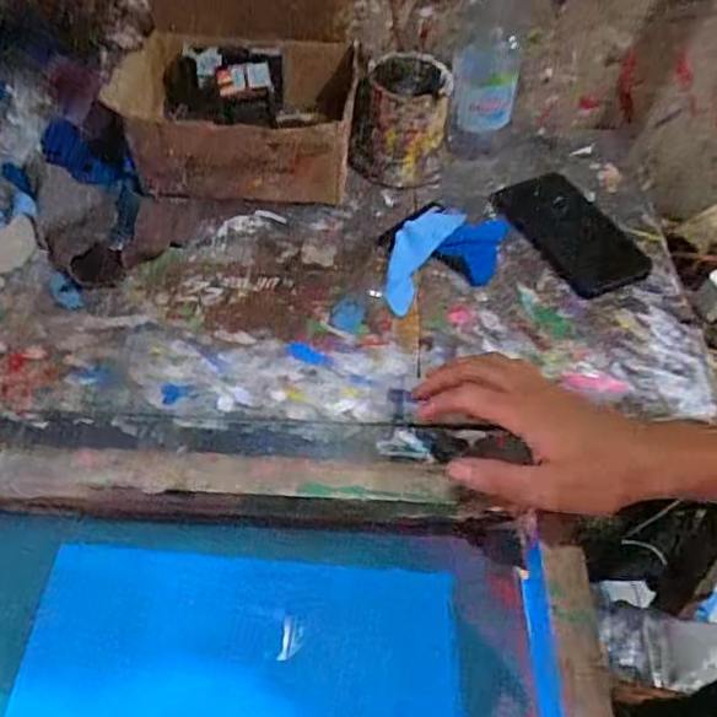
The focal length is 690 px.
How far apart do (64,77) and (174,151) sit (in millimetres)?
127

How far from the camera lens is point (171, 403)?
1.732ft

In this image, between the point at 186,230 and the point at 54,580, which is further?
the point at 186,230

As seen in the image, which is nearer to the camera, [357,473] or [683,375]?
[357,473]

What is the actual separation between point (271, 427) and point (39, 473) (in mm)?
160

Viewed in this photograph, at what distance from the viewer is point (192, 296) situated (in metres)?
0.59

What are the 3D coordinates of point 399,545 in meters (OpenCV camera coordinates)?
(0.028, 0.126, 0.465)

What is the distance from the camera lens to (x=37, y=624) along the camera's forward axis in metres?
0.43

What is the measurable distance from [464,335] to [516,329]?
4.3 cm

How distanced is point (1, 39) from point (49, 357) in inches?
11.81

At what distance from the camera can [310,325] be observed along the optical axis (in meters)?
0.57

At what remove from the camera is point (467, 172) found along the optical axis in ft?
2.23

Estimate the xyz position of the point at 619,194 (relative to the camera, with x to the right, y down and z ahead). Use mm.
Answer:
(258, -162, 682)

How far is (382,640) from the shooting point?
438mm

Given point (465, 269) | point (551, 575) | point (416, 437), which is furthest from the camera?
point (465, 269)

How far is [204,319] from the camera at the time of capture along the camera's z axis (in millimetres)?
576

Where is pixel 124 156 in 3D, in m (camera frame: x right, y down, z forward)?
(-0.213, -0.184, 0.629)

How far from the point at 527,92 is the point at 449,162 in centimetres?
11.2

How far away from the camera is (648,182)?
2.575ft

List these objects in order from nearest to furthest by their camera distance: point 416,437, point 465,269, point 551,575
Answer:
1. point 551,575
2. point 416,437
3. point 465,269

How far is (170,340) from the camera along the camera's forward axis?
0.56 metres

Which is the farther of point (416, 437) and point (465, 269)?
point (465, 269)

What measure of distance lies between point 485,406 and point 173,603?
235 mm
